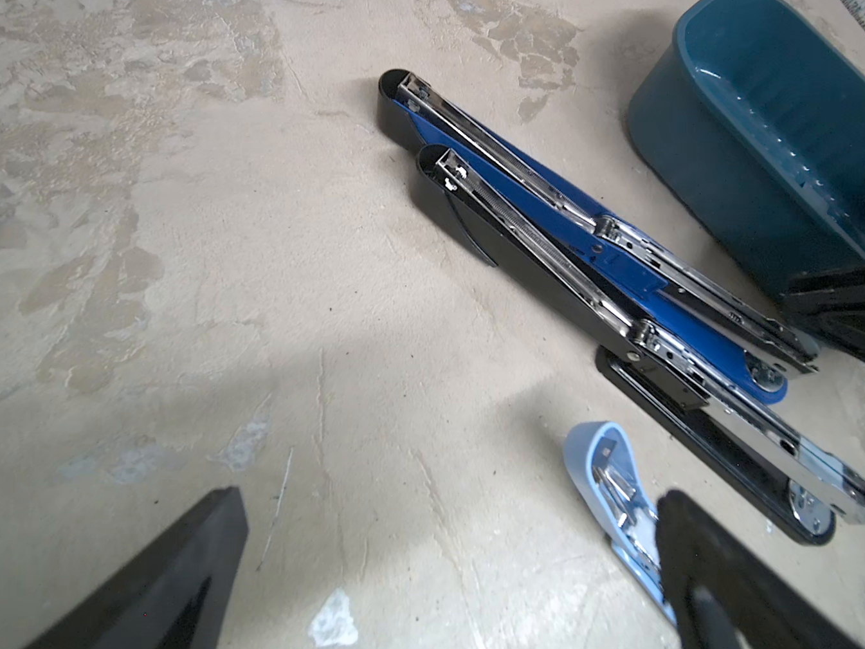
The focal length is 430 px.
Question: Does the light-blue stapler located at column 608, row 476 sit on the left-hand side of the gripper in this picture?
Answer: nope

Question: How far forward until the jaws are level with the light-blue stapler located at column 608, row 476? (in metres) A rough figure will do.
Answer: Approx. 0.07 m.

